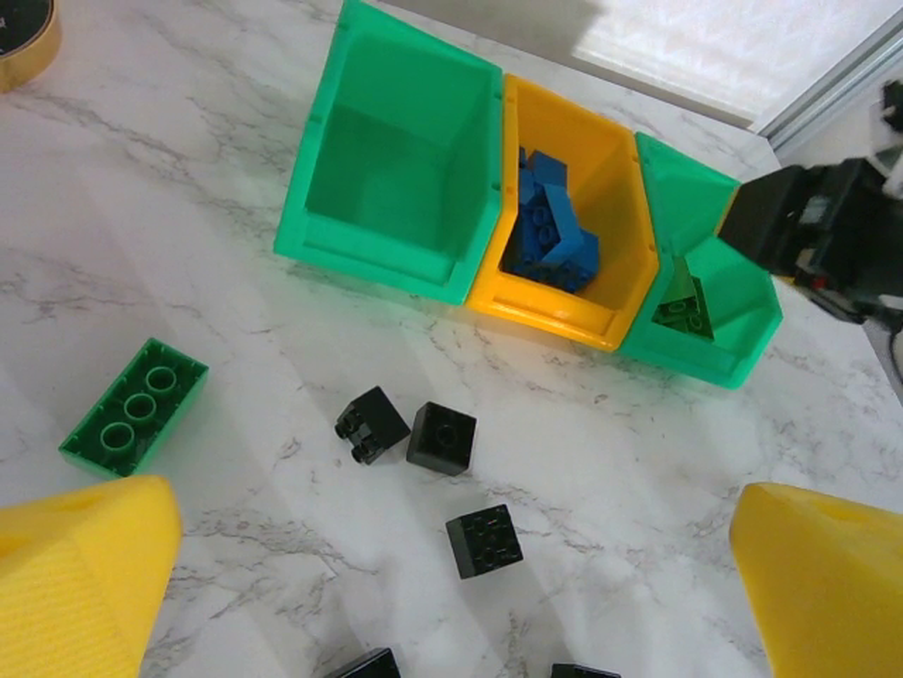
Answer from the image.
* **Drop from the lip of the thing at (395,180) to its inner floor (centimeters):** 7.7 cm
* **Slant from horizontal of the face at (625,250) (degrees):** 90°
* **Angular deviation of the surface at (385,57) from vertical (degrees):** 1°
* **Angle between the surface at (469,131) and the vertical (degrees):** 2°
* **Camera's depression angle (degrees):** 53°
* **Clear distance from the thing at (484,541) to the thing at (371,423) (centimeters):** 5.1 cm
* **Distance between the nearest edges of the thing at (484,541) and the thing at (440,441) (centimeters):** 2.2 cm
